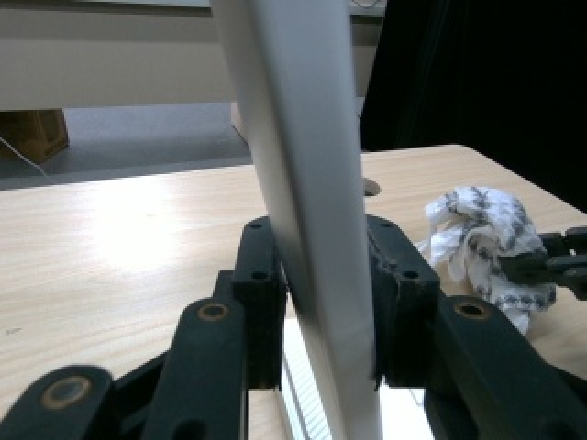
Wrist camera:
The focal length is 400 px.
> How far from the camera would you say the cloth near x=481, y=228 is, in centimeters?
I'd estimate 31.4 centimeters.
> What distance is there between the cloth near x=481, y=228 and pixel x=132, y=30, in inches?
It's about 56.1 inches.
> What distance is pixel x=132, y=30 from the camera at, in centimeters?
Estimated at 136.1 centimeters.
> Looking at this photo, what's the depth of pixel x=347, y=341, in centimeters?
About 7.2 centimeters from the camera.
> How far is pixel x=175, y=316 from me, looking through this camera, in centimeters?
Around 30.0 centimeters.
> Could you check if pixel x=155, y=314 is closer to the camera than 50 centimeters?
Yes
